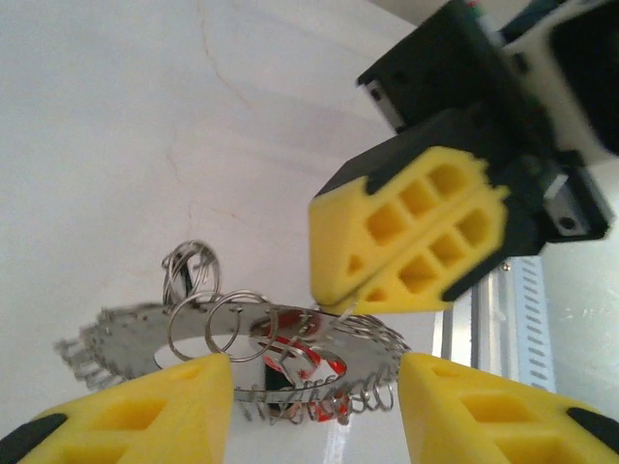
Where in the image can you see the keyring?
(184, 323)

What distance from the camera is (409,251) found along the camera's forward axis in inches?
4.52

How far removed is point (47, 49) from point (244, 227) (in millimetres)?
237

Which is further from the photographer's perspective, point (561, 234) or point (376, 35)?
point (376, 35)

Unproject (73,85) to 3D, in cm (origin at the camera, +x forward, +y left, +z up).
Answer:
(32.2, 20.3, 12.5)

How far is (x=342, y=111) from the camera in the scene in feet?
1.385

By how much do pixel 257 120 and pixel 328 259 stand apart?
289 millimetres

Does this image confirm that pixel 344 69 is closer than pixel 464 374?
No

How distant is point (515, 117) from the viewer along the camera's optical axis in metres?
0.117

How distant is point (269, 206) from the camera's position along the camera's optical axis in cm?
32.9

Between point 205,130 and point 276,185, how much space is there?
0.083m

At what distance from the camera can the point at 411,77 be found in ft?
0.448

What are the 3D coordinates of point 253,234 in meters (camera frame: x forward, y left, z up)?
(0.311, 0.046, -0.002)

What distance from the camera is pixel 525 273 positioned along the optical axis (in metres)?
0.395

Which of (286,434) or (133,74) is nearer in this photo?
(286,434)

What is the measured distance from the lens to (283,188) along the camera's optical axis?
34.4 centimetres

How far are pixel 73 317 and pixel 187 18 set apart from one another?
33.5cm

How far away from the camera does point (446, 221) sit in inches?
4.57
